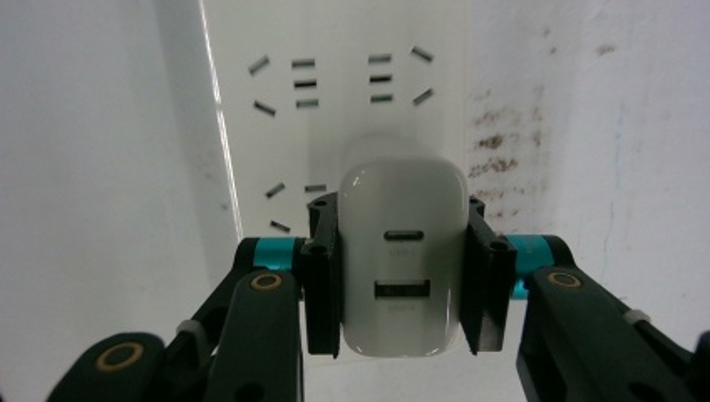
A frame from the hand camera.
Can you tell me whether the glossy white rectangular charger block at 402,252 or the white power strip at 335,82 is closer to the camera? the glossy white rectangular charger block
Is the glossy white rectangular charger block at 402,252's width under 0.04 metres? yes
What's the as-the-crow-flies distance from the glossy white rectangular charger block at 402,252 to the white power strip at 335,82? approx. 2.5 inches
